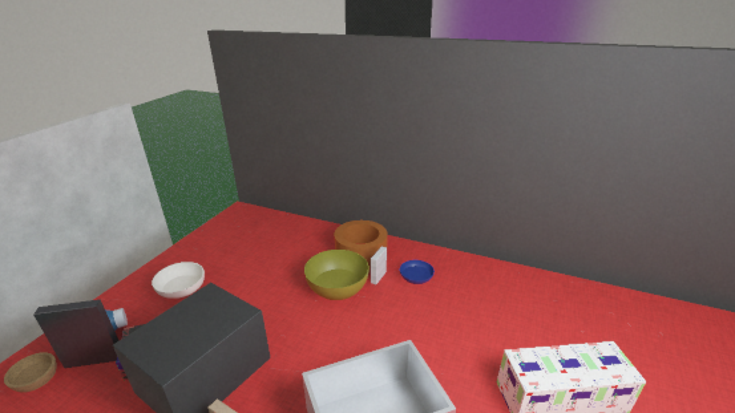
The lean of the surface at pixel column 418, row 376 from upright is 0°.
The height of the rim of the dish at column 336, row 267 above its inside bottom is 3.7 cm.
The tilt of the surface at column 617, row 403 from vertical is 0°.
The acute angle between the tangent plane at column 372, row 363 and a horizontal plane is 90°.
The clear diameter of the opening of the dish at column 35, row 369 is 5.6 cm.
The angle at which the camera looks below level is 29°.
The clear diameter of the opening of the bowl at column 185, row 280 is 8.8 cm.
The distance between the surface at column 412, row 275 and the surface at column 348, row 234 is 17.0 cm.
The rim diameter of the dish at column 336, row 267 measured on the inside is 11.6 cm.
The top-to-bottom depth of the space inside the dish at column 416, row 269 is 1.1 cm.
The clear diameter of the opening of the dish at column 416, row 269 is 6.3 cm.
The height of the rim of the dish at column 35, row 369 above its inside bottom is 1.3 cm.
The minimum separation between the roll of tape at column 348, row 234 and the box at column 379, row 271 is 2.0 cm.
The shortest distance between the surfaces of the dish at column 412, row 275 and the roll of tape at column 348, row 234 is 4.7 cm.
